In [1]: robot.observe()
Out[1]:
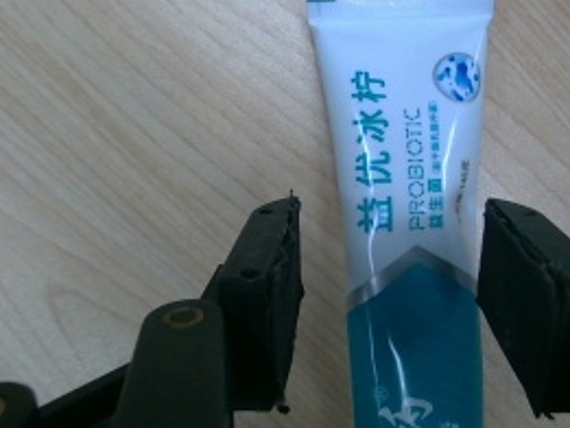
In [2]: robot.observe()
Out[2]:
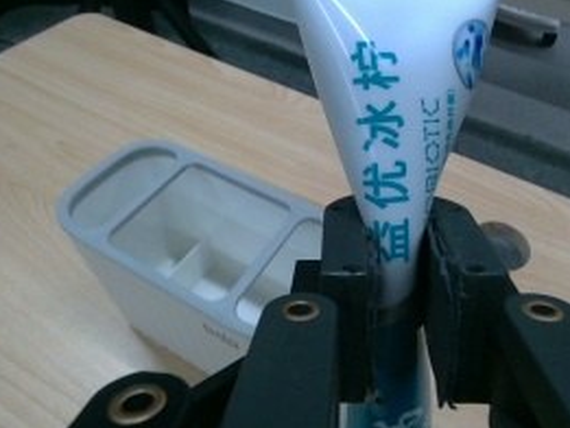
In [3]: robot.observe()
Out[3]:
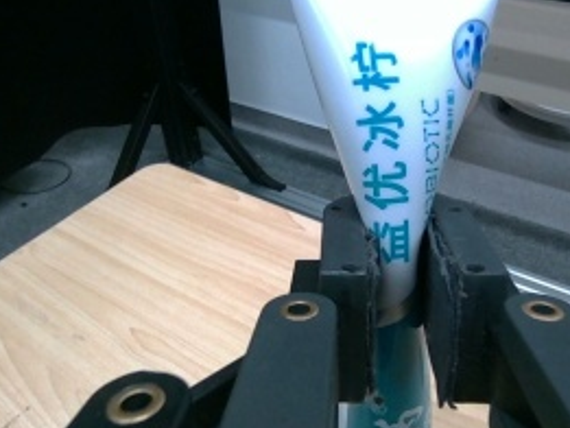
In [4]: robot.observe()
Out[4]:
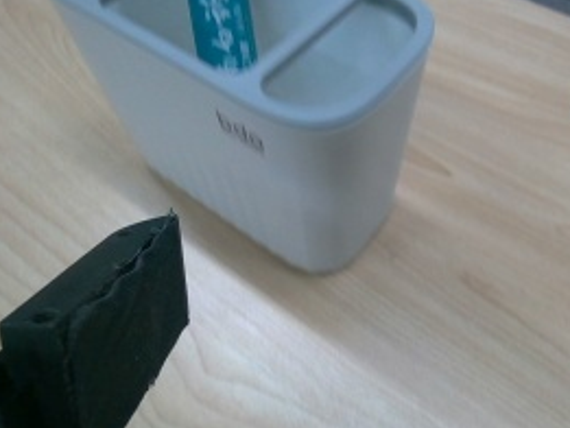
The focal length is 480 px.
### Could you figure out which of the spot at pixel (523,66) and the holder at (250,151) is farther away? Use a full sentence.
Depth comparison of the spot at pixel (523,66) and the holder at (250,151): the farther is the spot at pixel (523,66).

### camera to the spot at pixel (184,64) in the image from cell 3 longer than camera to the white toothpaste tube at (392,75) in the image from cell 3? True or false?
True

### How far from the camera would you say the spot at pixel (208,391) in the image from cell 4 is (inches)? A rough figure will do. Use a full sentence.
In camera coordinates, the spot at pixel (208,391) in the image from cell 4 has a depth of 8 inches.

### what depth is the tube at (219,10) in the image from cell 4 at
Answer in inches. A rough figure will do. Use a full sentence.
The camera sees the tube at (219,10) in the image from cell 4 at a depth of 7 inches.

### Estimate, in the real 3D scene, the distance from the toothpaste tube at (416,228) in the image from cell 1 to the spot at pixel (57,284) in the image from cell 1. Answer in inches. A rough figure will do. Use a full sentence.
Between the toothpaste tube at (416,228) in the image from cell 1 and the spot at pixel (57,284) in the image from cell 1, the distance is 4 inches.

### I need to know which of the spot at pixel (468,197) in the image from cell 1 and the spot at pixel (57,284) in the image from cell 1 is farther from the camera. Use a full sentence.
Seen from the camera, of the spot at pixel (468,197) in the image from cell 1 and the spot at pixel (57,284) in the image from cell 1 the further one is the spot at pixel (57,284) in the image from cell 1.

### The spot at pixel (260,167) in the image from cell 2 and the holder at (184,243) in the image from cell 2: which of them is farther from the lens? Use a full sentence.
Between the spot at pixel (260,167) in the image from cell 2 and the holder at (184,243) in the image from cell 2, the more distant from the lens is the spot at pixel (260,167) in the image from cell 2.

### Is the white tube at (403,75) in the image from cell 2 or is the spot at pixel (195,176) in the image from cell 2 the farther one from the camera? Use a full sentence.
Ranking the white tube at (403,75) in the image from cell 2 and the spot at pixel (195,176) in the image from cell 2 by depth, the farther comes out as the spot at pixel (195,176) in the image from cell 2.

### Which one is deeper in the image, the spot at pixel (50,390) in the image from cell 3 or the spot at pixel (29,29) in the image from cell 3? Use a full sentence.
Between the spot at pixel (29,29) in the image from cell 3 and the spot at pixel (50,390) in the image from cell 3, the object deeper in the scene is the spot at pixel (29,29) in the image from cell 3.

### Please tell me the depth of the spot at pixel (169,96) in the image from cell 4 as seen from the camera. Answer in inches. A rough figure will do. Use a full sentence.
The distance between the lens and the spot at pixel (169,96) in the image from cell 4 is 7 inches.

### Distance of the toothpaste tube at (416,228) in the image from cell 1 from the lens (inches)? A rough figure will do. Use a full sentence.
From where the picture was taken, the toothpaste tube at (416,228) in the image from cell 1 is about 4 inches away.

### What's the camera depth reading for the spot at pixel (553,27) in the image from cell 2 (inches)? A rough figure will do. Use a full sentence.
Along the camera's viewing axis, the spot at pixel (553,27) in the image from cell 2 is 62 inches out.

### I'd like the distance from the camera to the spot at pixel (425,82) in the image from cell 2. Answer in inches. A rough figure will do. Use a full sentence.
The range from the camera to the spot at pixel (425,82) in the image from cell 2 is 3 inches.

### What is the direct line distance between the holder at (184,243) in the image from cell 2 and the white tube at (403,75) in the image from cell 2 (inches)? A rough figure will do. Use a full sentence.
The holder at (184,243) in the image from cell 2 and the white tube at (403,75) in the image from cell 2 are 10 inches apart.

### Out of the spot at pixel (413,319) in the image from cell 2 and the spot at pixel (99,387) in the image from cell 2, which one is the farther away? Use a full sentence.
Of the two, the spot at pixel (413,319) in the image from cell 2 and the spot at pixel (99,387) in the image from cell 2, the farther is the spot at pixel (99,387) in the image from cell 2.

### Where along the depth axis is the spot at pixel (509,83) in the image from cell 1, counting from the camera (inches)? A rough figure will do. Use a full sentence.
The distance between the camera and the spot at pixel (509,83) in the image from cell 1 comes out to 5 inches.

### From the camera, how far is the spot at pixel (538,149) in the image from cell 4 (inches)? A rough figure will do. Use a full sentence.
The camera sees the spot at pixel (538,149) in the image from cell 4 at a depth of 10 inches.

